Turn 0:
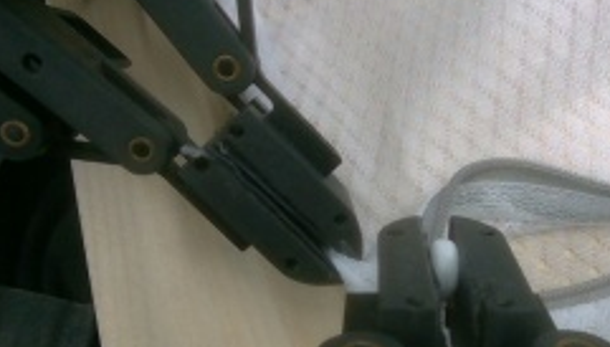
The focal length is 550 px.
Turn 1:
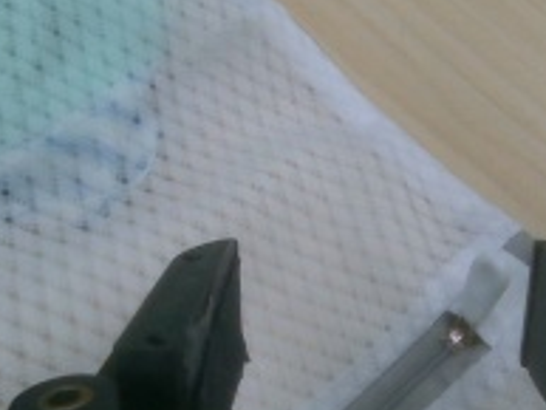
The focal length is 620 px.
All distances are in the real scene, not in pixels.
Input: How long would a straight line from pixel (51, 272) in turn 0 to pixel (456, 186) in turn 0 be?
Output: Approx. 165 mm
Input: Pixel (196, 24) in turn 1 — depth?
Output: Approx. 201 mm
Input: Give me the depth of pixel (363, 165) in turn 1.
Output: Approx. 186 mm
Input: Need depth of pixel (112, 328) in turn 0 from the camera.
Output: Approx. 155 mm
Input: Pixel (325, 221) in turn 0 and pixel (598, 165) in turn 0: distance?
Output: Approx. 72 mm
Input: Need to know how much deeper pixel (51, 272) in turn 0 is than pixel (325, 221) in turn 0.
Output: Approx. 107 mm
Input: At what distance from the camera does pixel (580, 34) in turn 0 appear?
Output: Approx. 144 mm
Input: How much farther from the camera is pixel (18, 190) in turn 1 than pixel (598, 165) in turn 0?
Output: 48 mm
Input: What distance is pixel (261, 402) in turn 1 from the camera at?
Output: Approx. 156 mm
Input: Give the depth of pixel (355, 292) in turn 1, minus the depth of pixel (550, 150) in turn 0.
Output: 32 mm
